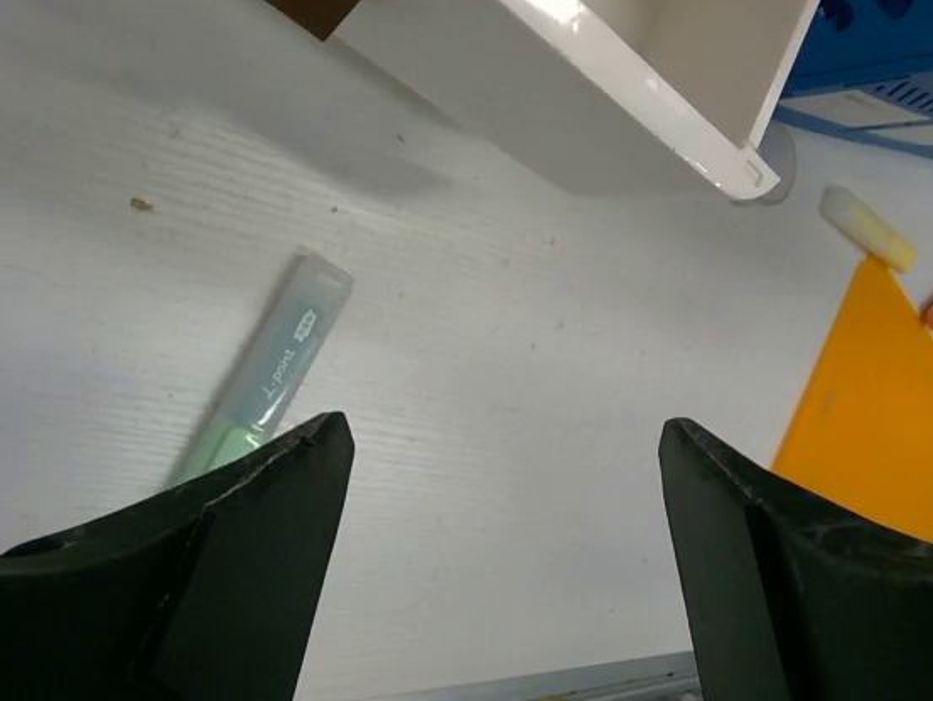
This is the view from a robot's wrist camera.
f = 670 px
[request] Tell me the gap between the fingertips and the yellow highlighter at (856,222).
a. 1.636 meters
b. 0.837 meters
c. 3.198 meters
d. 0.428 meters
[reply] d.
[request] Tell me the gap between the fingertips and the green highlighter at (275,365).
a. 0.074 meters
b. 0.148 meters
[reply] b.
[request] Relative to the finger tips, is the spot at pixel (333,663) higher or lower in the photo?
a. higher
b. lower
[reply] b.
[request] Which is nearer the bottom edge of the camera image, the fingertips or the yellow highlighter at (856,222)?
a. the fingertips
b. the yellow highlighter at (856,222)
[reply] a.
